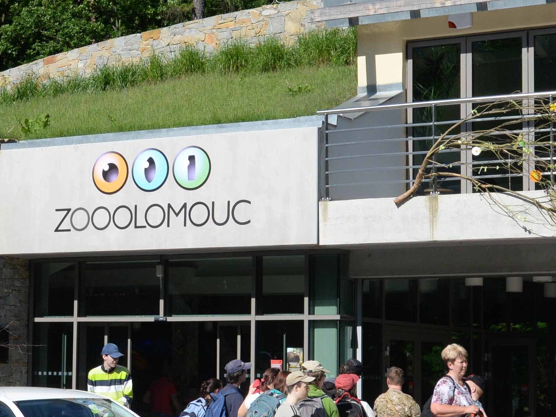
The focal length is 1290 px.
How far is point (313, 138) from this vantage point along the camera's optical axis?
15.6 metres

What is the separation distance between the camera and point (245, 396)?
525 inches

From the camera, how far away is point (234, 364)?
1264 cm

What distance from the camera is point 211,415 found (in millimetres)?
12584

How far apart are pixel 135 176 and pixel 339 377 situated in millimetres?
5532

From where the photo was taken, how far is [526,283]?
18.6m

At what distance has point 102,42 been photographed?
93.5ft

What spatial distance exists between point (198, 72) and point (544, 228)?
13.9 meters

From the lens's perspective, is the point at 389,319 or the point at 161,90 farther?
the point at 161,90

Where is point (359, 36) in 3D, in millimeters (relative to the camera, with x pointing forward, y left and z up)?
(17883, -1131, 2396)

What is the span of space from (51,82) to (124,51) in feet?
6.08

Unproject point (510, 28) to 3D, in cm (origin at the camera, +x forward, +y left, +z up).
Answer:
(1677, -305, 237)

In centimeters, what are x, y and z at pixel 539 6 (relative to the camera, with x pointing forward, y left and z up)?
(1635, -335, 259)

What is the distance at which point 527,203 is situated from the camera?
556 inches

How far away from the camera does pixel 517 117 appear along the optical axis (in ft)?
48.5

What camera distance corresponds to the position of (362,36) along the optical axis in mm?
17803

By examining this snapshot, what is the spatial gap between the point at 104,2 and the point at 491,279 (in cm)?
2376

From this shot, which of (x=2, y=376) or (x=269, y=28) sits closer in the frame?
(x=2, y=376)

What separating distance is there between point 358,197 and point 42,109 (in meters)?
10.3

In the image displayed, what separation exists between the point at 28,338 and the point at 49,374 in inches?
23.5

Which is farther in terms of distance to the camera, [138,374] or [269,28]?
[269,28]
